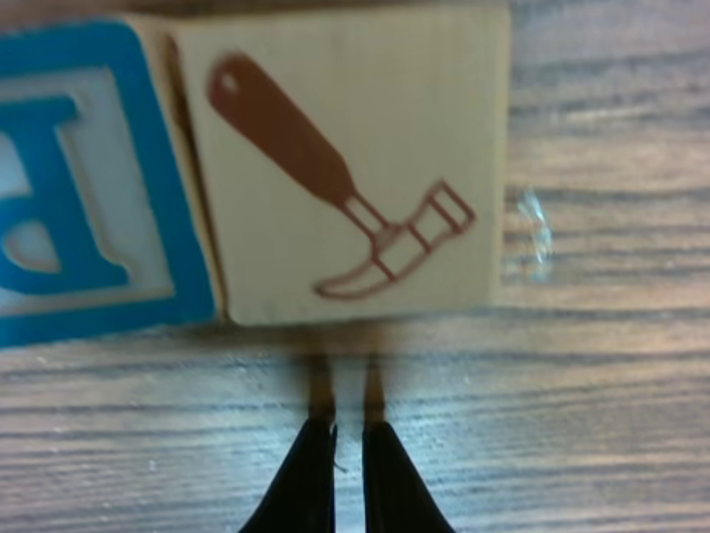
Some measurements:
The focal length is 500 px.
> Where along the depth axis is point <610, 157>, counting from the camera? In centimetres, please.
7.9
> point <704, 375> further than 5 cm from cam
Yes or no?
yes
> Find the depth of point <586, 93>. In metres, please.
0.075
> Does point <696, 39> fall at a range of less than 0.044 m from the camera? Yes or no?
no
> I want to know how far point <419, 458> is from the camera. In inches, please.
4.1
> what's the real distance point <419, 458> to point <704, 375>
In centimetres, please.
5.9
